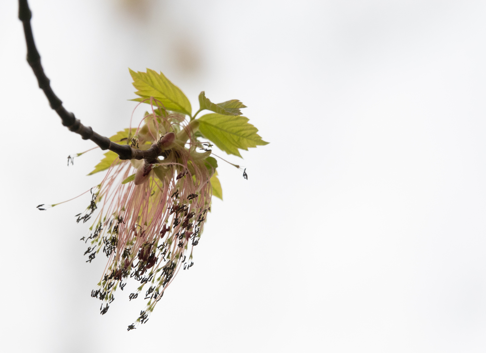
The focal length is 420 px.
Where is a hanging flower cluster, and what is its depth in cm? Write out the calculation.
Pixel: (160, 190)
Edge pixels: (105, 312), (202, 92)
Size in the image = √((202 − 105)² + (312 − 92)²) = 240 px
True size ≈ 7.5 cm
Distance = focal length × true size ÷ size in the image = 420 × 7.5 ÷ 240 = 13.1 cm
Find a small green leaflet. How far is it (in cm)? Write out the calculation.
Pixel: (230, 132)
Edge pixels: (197, 120), (267, 143)
Size in the image = √((267 − 197)² + (143 − 120)²) = 74 px
True size ≈ 2.4 cm
Distance = focal length × true size ÷ size in the image = 420 × 2.4 ÷ 74 = 13.6 cm
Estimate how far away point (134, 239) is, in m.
0.13
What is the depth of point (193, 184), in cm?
13.2
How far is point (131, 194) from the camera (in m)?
0.14
